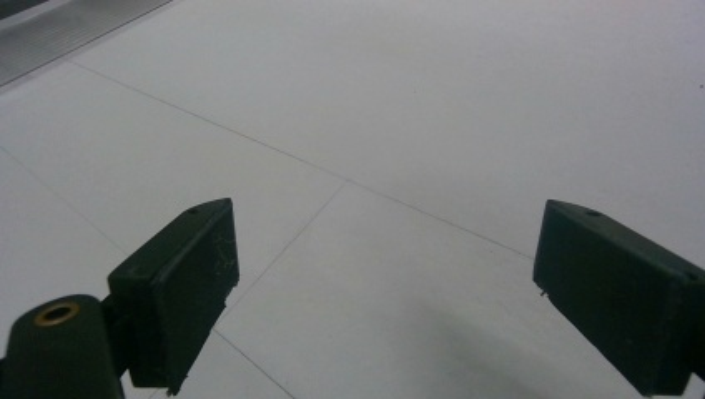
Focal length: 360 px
**Which is at less depth: point (469, 145) or point (190, 221)?**
point (190, 221)

**Taking point (167, 379) as the closer one, how much farther is point (374, 305), in millimetres?**
about 76 millimeters

**the camera and point (471, 211) less than 80 millimeters apart? Return a boolean.**
false

**Give me the direct distance from point (374, 305) to point (469, 145). (in millimetres)**
about 102 millimeters

